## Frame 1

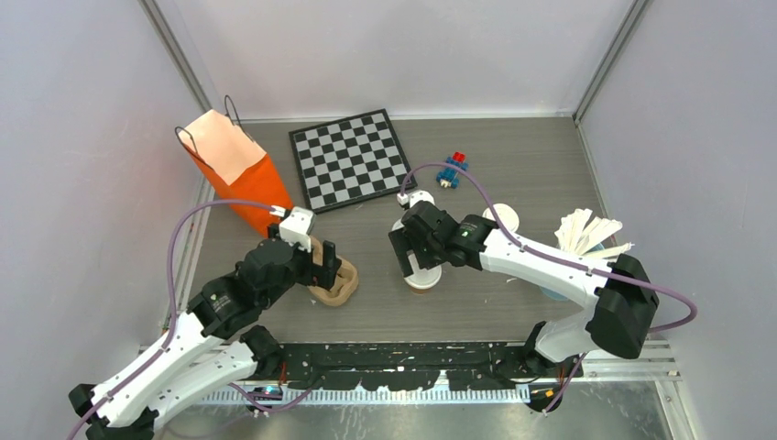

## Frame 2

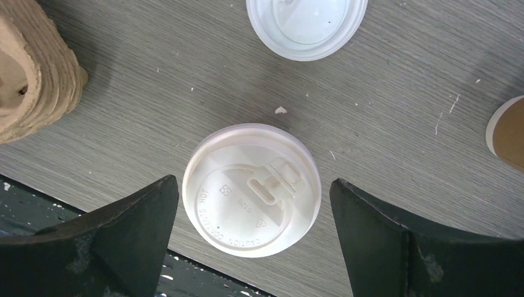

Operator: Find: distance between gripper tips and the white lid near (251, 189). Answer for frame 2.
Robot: ~0.5 inches
